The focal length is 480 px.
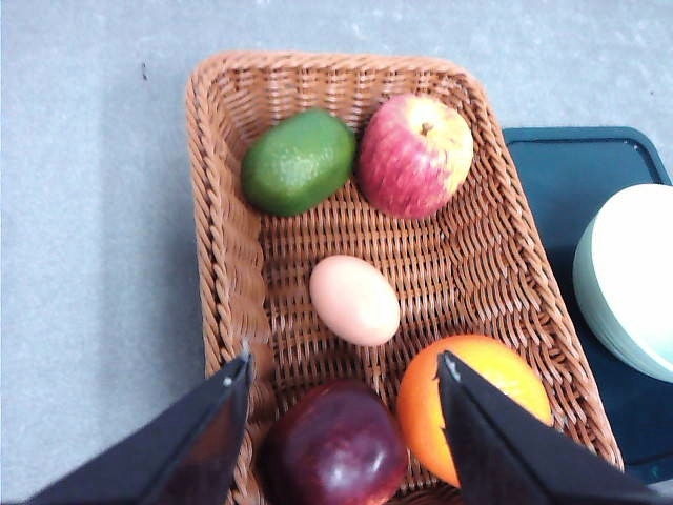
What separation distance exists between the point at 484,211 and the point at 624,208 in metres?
0.105

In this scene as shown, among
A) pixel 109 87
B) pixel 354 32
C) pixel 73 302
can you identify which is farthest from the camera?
pixel 354 32

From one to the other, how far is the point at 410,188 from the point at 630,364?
0.612 ft

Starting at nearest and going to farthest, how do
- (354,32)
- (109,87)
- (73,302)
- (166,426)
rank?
(166,426), (73,302), (109,87), (354,32)

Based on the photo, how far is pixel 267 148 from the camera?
27.6cm

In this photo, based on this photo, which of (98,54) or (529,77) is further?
(529,77)

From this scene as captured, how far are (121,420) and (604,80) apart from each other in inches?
19.42

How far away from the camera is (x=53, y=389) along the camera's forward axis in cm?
26.0

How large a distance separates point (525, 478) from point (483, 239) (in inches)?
9.84

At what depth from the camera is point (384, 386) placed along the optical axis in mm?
290

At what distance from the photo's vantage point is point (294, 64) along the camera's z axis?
12.02 inches

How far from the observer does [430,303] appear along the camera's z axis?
31.8cm

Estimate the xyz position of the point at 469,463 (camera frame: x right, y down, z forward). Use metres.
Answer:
(0.025, 0.044, 0.101)

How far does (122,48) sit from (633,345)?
16.03 inches

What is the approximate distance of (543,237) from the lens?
1.213 feet

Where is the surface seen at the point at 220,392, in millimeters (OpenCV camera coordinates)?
(-28, 30, 102)

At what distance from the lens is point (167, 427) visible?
8.8 centimetres

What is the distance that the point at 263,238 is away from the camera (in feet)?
1.014

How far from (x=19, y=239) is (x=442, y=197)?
0.846ft

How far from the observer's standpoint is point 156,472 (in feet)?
0.246

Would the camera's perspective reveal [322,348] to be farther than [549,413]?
Yes

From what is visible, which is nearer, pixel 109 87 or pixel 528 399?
pixel 528 399

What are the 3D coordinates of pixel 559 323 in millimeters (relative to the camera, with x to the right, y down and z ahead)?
(119, 41, 272)
